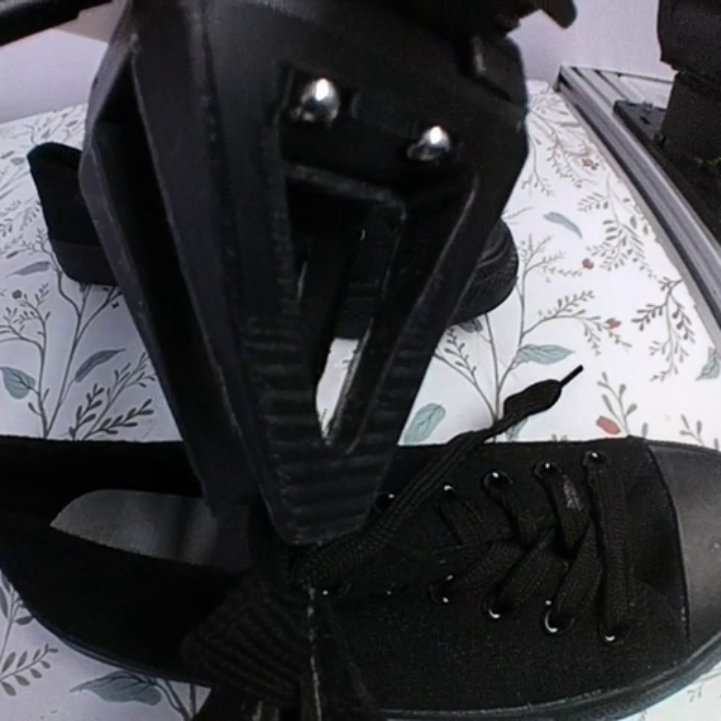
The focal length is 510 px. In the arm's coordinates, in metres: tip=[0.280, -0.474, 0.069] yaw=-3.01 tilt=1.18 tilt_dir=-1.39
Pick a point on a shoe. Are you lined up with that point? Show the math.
Shoe: at (530, 582)
Spot straight below the gripper: (313, 655)
Offset right in the image ≈ 0.057 m
Offset up in the image ≈ 0.006 m
Image right, in the arm's axes = (cos(yaw), sin(yaw)) = (cos(-3.01), sin(-3.01)) = (-0.991, -0.131)
Image up, in the arm's axes = (-sin(yaw), cos(yaw)) = (0.131, -0.991)
Move = offset right × image right + offset up × image up = 0.057 × (-0.991, -0.131) + 0.006 × (0.131, -0.991) = (-0.056, -0.013) m
Target = tip + move = (0.280, -0.474) + (-0.056, -0.013) = (0.224, -0.487) m
Length of the move = √((-0.056)² + (-0.013)²) = 0.057 m
Lined up (within 0.02 m)? 0.057 ≥ 0.02, so no
